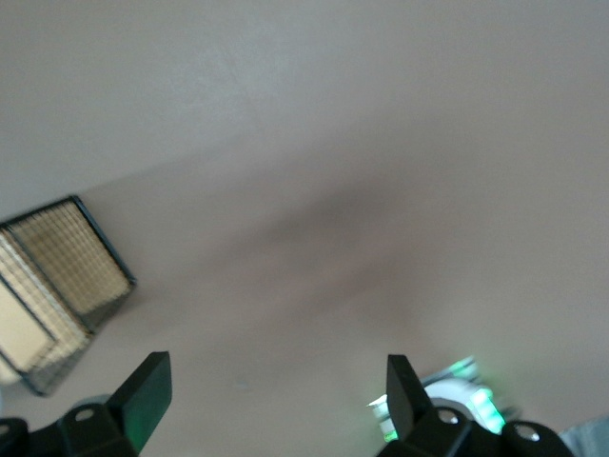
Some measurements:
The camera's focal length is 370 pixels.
As the crow flies, the surface at x=435, y=363 to the surface at x=156, y=341 is 49.2 cm.
In the real scene, the surface at x=587, y=218 and the surface at x=113, y=210 are separated by 75.8 cm, point to point.
Between the surface at x=587, y=218 and the surface at x=113, y=210, the one more in the foreground is the surface at x=113, y=210.
The depth of the surface at x=352, y=130 is 53.1 cm.
From where the picture was taken, the surface at x=156, y=341 is about 60.3 cm away.
Measured in 3D, the distance from the surface at x=352, y=130 to the surface at x=353, y=361 is 39.6 cm.
Along the optical axis, the surface at x=435, y=363 is offset behind the surface at x=333, y=29 by 18.5 cm.
